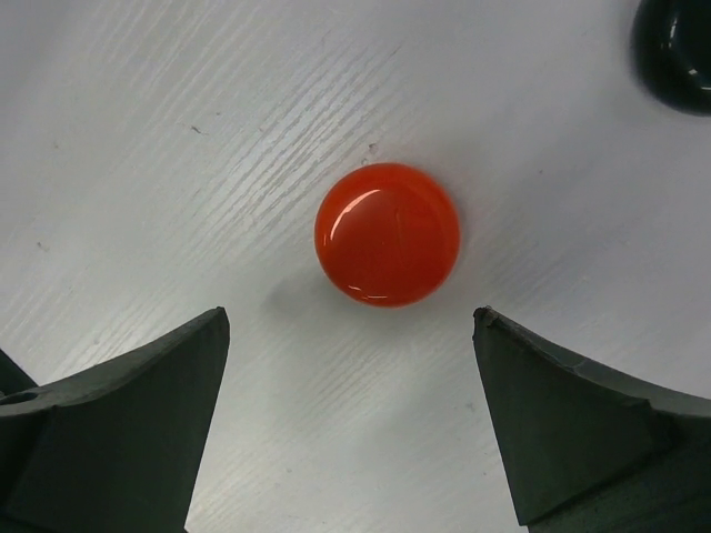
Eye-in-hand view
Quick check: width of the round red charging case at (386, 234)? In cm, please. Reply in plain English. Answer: The width of the round red charging case at (386, 234) is 4.8 cm.
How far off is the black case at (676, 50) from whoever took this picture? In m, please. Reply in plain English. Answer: The depth of the black case at (676, 50) is 0.115 m.
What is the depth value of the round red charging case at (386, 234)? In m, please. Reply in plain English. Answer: The distance from the camera to the round red charging case at (386, 234) is 0.140 m.
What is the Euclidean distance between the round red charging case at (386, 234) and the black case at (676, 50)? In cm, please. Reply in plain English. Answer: A straight line from the round red charging case at (386, 234) to the black case at (676, 50) would be 9.3 cm long.
